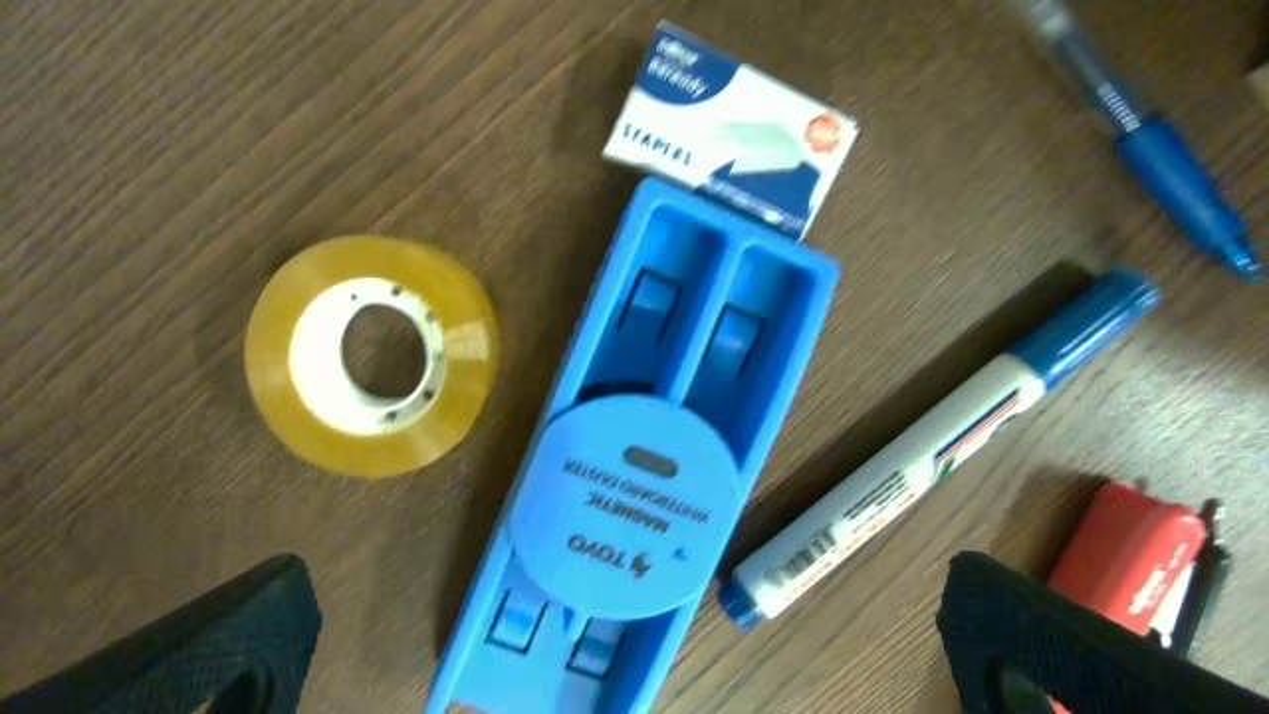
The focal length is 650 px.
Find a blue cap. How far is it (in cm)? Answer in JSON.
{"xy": [1055, 350], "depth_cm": 16.5}
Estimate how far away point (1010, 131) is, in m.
0.17
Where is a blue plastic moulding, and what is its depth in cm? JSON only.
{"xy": [710, 294], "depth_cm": 14.9}
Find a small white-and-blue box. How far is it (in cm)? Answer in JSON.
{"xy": [720, 129], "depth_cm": 14.7}
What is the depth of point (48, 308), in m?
0.16
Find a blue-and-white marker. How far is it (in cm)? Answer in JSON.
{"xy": [800, 556], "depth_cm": 16.6}
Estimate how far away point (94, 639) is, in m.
0.17
